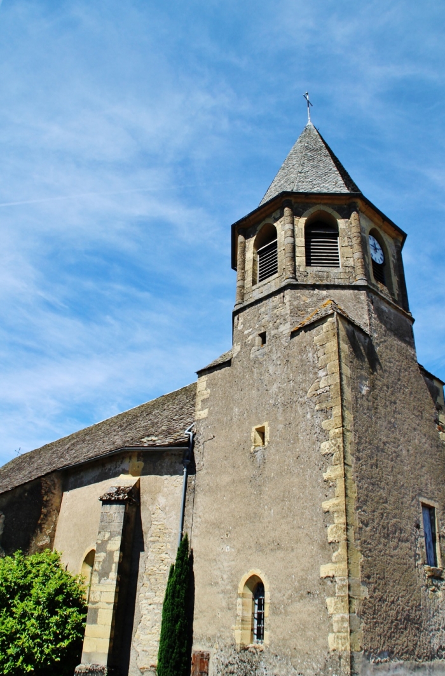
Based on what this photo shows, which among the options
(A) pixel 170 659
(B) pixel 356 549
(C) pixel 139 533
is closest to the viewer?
(B) pixel 356 549

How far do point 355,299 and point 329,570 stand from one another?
5900mm

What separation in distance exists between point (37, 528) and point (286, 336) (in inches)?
347

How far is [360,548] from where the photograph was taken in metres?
8.98

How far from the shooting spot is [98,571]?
38.8 ft

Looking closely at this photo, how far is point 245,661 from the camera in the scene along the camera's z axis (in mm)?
9647

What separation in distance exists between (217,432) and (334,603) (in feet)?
15.7

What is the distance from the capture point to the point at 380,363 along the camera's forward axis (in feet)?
38.1

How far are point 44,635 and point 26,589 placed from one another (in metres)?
1.29

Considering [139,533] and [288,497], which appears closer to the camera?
[288,497]

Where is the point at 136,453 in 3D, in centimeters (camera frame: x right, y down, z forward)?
(-215, 288, 1361)

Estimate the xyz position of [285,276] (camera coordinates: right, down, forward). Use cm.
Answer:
(147, -146, 1282)

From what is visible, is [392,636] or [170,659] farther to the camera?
[170,659]

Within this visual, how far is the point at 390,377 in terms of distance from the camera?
38.6 ft

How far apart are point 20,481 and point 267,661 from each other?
1245cm

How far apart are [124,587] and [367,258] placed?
9.31m

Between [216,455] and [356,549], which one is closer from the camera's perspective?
[356,549]

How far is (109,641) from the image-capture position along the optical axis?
1108cm

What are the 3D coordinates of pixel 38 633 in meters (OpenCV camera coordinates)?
(-3.84, 6.18, 11.39)

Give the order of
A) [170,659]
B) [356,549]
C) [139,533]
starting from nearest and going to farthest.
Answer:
[356,549] → [170,659] → [139,533]

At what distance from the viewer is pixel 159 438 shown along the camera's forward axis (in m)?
13.7

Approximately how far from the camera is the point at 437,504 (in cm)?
1149

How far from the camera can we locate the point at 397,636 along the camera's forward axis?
900 cm
